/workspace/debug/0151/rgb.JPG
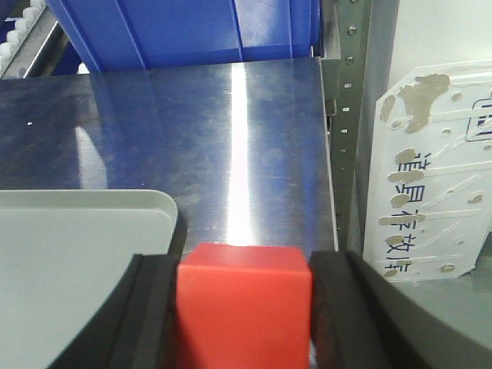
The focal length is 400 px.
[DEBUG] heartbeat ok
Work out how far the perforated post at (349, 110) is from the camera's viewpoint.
717mm
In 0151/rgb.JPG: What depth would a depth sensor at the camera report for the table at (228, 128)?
426mm
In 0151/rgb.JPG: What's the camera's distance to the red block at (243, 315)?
100mm
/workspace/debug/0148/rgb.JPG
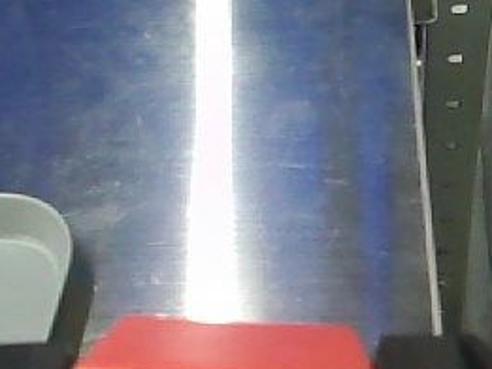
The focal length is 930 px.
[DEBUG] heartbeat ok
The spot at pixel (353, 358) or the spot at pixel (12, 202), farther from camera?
the spot at pixel (12, 202)
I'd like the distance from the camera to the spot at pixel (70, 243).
333mm
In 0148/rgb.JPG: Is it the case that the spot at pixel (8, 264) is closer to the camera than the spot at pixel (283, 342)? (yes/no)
no
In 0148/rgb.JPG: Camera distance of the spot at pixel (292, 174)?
364mm
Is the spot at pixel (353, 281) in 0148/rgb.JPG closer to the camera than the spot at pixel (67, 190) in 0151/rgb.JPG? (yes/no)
yes
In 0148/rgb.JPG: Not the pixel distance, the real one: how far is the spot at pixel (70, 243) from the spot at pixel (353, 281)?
101mm
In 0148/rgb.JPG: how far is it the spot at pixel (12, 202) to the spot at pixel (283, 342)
255mm
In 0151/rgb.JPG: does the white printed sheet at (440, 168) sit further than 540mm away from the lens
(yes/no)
yes
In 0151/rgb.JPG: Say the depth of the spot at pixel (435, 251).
1050mm
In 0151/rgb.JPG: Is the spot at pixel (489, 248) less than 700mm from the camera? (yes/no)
no
